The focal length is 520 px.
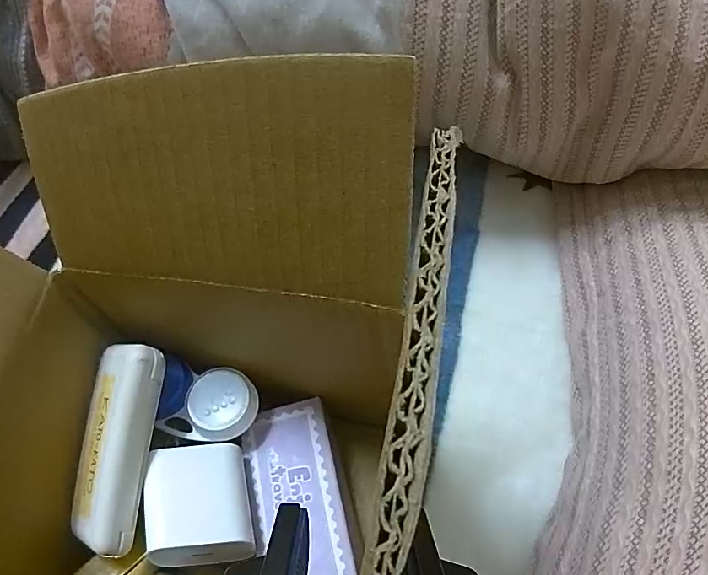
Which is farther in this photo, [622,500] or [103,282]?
[103,282]

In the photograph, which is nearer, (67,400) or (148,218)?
(148,218)

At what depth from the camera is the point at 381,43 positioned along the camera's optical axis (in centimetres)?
22.6

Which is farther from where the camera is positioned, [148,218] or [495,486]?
[495,486]

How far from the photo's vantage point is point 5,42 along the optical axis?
0.981ft

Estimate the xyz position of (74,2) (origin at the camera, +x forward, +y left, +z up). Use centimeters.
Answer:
(26.4, 17.2, 19.4)

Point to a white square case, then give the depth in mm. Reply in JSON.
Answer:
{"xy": [195, 503], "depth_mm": 176}

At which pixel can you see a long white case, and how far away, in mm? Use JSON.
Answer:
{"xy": [115, 448], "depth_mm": 175}

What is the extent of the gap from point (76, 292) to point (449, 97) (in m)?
0.189

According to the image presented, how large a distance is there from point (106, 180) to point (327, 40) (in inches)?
5.22

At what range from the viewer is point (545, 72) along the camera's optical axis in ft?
0.703

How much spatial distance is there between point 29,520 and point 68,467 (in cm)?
2.9

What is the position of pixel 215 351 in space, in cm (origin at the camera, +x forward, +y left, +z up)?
(20.0, 5.5, -2.4)

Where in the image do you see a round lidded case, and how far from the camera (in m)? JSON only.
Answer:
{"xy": [218, 402], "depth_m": 0.204}

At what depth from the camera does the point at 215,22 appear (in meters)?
0.244

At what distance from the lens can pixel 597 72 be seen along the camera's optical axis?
0.202 m

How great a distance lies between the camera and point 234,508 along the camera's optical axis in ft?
0.593

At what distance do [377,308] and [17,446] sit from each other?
13.8 centimetres

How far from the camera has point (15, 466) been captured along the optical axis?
152mm

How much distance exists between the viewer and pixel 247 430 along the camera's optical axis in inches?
8.09

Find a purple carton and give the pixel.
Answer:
(311, 507)
